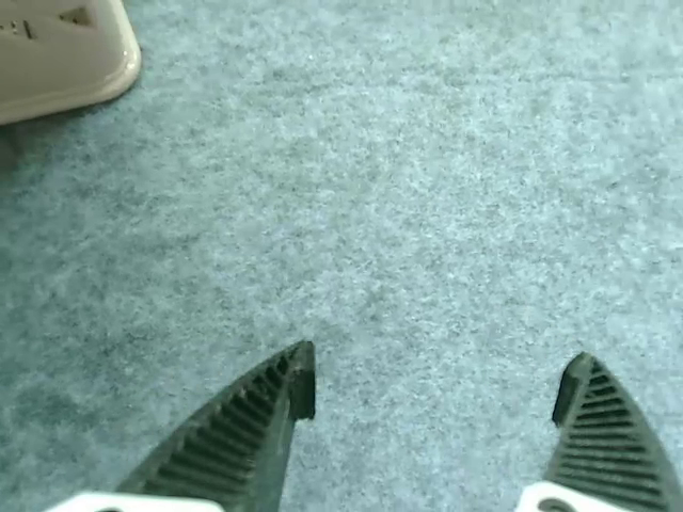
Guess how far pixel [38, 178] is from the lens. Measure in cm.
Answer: 16.0 centimetres.
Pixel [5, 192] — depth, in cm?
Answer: 15.5 centimetres.
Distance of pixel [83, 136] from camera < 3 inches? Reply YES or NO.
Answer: NO.
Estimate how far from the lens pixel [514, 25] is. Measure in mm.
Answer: 208 millimetres.
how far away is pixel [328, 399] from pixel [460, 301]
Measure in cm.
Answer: 5.7 centimetres.
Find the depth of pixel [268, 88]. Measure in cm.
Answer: 18.6 centimetres.
